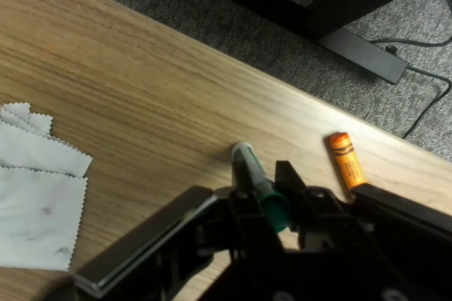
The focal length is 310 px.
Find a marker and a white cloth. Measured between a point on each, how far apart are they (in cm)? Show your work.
Marker: pixel (339, 139), depth ≈ 23.6 cm
White cloth: pixel (16, 210), depth ≈ 25.3 cm
Gap in the image plane ≈ 26.5 cm
Depth gap = 25.3 - 23.6 = 1.7 cm
Distance = √(gap in the image plane² + depth gap²) = √(26.5² + 1.7²) = 26.6 cm
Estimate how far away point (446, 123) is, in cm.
96.4
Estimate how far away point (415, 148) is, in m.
0.25
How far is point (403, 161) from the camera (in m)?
0.25
